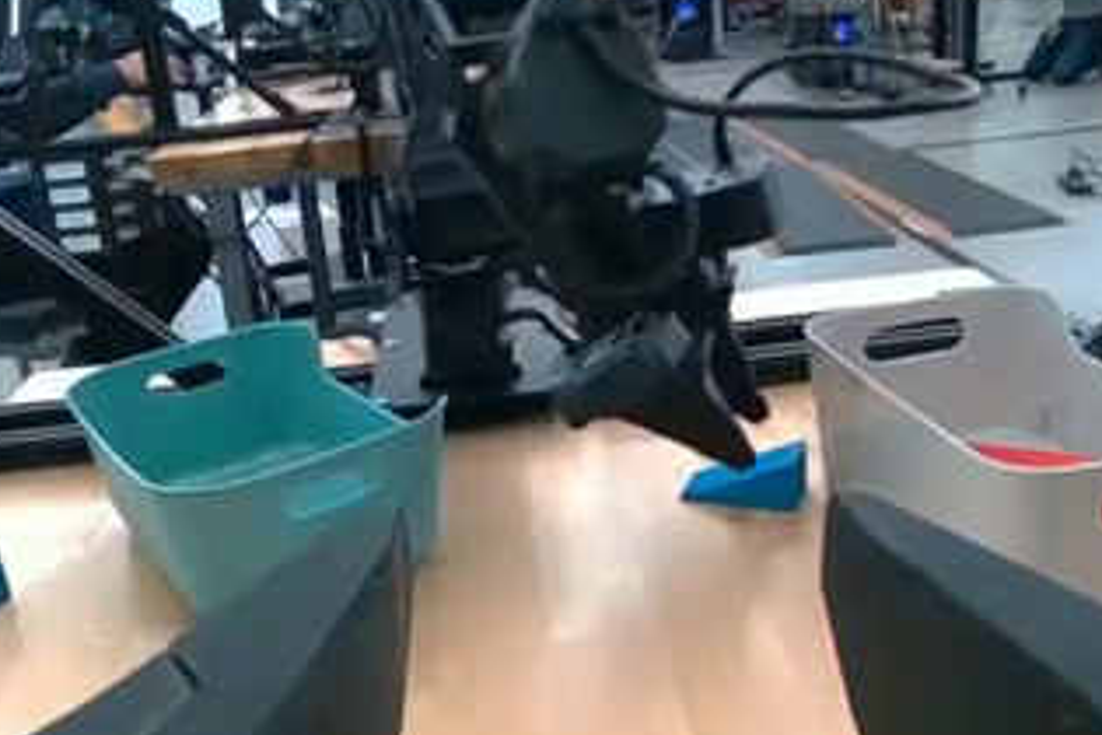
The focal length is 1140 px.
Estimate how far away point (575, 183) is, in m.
0.473
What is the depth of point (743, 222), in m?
0.513
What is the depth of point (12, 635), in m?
0.523
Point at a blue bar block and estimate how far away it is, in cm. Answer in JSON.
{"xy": [767, 488], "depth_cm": 56.5}
